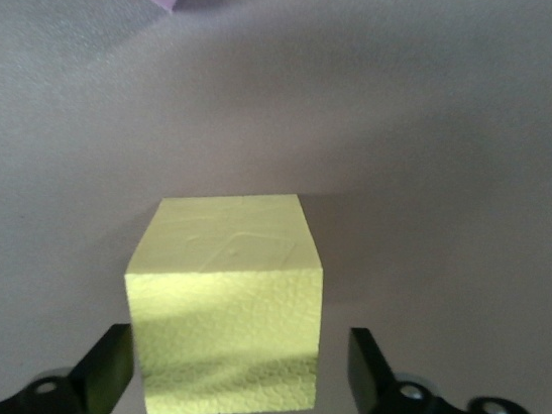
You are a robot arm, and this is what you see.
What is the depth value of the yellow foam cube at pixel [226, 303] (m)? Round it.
About 0.12 meters from the camera.
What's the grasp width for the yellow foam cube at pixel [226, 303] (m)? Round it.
My estimate is 0.06 meters.
